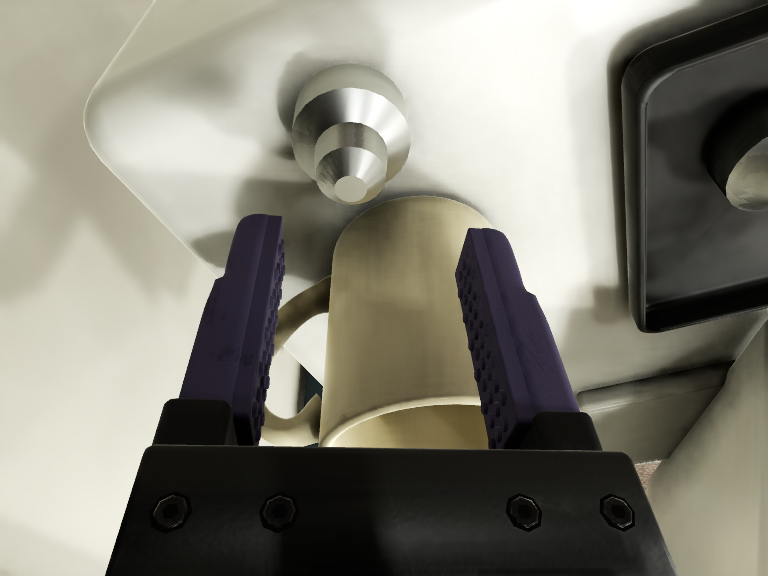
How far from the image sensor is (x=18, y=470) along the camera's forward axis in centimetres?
40.4

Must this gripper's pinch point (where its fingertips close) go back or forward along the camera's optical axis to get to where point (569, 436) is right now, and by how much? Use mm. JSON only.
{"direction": "back", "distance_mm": 45}

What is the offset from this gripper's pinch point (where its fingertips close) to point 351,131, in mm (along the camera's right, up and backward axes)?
(-7, 37, -23)

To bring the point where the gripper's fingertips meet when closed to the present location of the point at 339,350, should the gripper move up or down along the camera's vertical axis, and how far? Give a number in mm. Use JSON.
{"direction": "down", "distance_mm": 32}

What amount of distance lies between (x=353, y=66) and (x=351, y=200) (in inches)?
1.78

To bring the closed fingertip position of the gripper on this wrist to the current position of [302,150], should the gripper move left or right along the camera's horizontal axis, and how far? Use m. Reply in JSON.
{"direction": "left", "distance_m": 0.024}

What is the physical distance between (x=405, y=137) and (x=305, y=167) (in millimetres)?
36

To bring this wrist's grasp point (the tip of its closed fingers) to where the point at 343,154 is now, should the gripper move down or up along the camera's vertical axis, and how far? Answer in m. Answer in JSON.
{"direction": "up", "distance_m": 0.029}

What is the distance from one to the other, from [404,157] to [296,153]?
0.037 metres

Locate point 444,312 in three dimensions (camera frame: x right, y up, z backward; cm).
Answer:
(1.9, -0.8, -16.2)

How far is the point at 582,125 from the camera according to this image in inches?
7.27

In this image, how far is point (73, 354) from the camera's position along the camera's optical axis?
1.577ft

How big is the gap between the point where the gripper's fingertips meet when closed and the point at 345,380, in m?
0.051

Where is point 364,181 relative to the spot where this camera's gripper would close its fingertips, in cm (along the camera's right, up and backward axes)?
(-0.3, 2.1, -2.1)

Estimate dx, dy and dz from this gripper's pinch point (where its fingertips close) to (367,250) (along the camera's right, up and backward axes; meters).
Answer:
(-0.004, 0.003, -0.061)

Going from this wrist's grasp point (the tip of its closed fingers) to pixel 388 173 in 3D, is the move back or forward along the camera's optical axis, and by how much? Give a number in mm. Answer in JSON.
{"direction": "forward", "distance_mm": 45}

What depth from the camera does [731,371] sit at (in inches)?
11.87

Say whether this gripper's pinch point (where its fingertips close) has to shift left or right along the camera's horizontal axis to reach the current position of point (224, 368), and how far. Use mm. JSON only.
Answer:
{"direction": "left", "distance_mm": 25}

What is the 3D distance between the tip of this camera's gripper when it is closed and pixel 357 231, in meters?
0.074

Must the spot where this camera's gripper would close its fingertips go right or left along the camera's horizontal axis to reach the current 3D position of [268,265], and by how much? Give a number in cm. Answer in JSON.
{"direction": "left", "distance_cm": 2.2}
